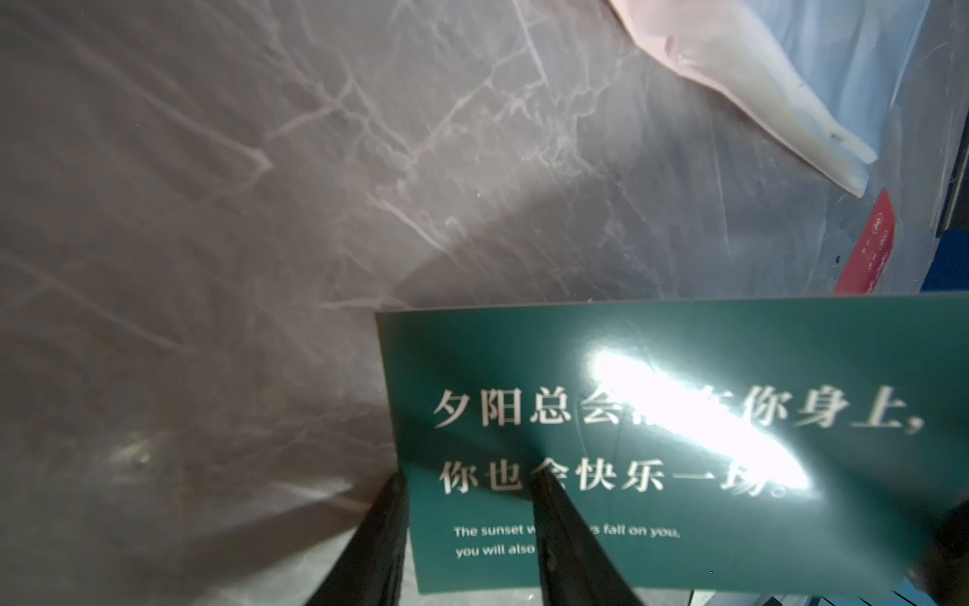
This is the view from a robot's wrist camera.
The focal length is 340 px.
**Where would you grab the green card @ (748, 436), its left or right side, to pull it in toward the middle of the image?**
left

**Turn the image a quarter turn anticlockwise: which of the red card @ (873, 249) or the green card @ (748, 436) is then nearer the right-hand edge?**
the green card

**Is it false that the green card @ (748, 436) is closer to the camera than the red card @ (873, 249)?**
no

